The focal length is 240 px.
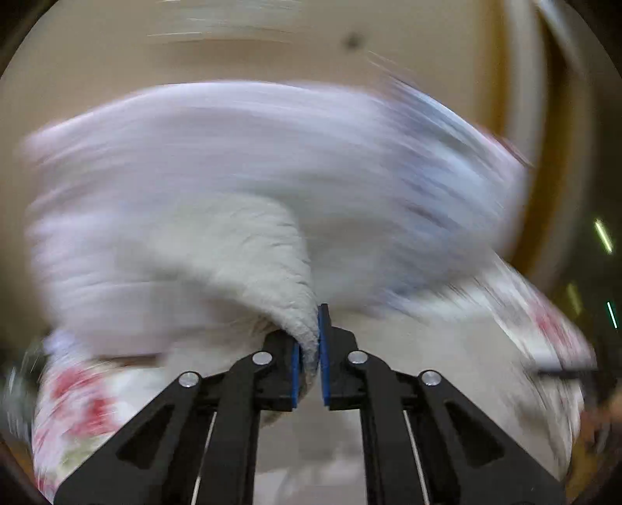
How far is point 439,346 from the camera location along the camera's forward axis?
30.5 cm

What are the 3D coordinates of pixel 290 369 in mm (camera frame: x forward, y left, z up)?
(74, 5, -39)

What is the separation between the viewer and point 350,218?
299mm

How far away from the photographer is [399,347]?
0.306 m

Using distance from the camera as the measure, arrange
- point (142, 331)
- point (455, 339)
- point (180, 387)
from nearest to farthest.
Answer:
point (180, 387)
point (142, 331)
point (455, 339)

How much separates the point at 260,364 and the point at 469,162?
45.2 centimetres

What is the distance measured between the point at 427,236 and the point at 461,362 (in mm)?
212

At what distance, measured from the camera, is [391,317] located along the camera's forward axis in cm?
35.8

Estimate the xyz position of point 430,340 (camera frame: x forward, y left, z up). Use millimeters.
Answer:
(317, -192, -131)

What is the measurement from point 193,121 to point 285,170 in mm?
114

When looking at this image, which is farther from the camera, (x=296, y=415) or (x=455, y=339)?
(x=455, y=339)

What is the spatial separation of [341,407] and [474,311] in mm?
444

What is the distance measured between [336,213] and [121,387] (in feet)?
1.161

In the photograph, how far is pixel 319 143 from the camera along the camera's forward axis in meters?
0.249

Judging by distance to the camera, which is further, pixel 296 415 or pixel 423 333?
pixel 423 333

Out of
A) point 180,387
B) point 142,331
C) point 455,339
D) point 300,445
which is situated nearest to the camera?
point 180,387

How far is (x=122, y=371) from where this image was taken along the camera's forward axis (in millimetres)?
214

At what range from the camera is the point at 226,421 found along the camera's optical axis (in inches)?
1.92

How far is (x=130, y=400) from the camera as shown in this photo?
18.5 centimetres

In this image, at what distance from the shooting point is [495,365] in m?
0.260

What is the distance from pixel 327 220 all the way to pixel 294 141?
10.2 centimetres

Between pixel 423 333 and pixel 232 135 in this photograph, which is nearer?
pixel 232 135

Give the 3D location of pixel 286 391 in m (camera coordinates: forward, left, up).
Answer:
(0.064, 0.006, -0.042)
